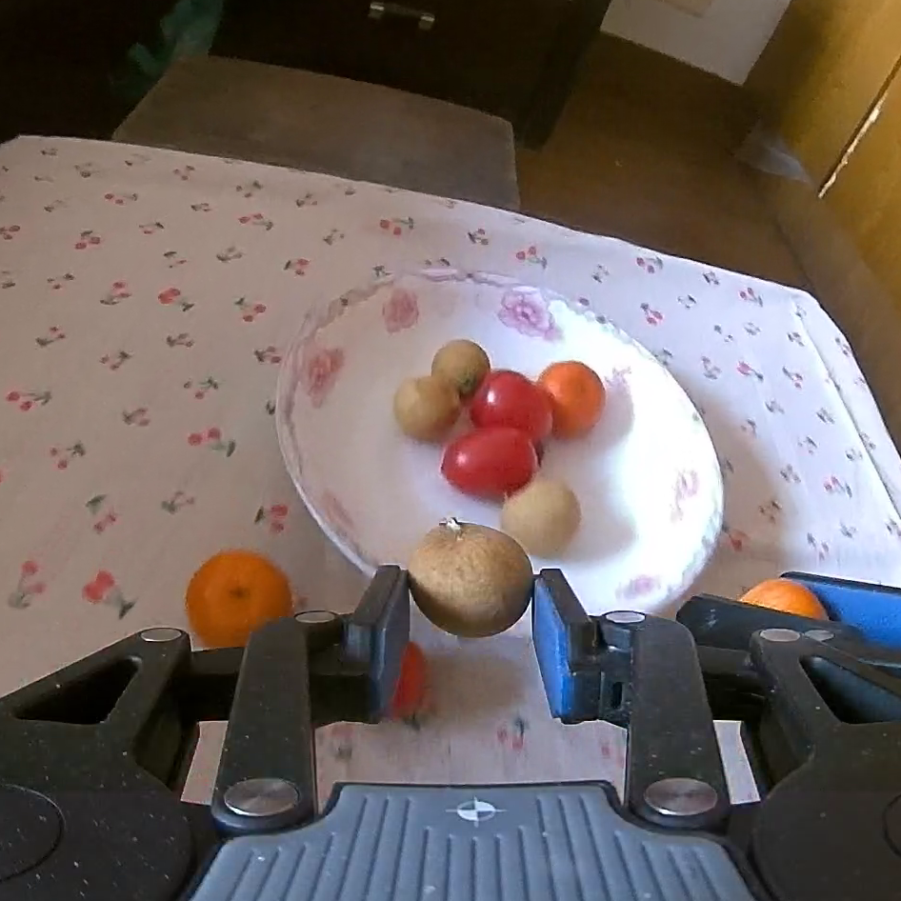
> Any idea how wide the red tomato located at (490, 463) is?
approximately 3.7cm
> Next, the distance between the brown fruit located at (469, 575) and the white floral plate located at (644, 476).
approximately 18.1cm
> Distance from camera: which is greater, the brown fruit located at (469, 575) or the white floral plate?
the white floral plate
